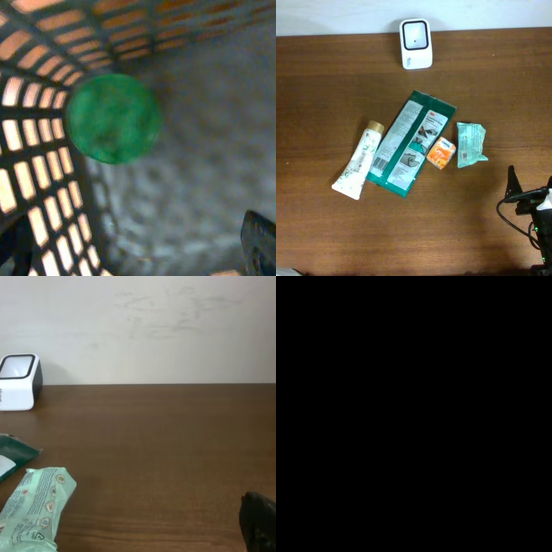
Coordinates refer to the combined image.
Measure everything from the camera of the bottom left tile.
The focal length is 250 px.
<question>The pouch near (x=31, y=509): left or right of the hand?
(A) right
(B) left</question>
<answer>(B) left</answer>
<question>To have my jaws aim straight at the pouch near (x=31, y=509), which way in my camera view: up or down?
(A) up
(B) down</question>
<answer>(B) down</answer>
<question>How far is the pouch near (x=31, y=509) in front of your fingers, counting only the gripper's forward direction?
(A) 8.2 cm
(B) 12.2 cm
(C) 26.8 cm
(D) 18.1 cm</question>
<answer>(B) 12.2 cm</answer>
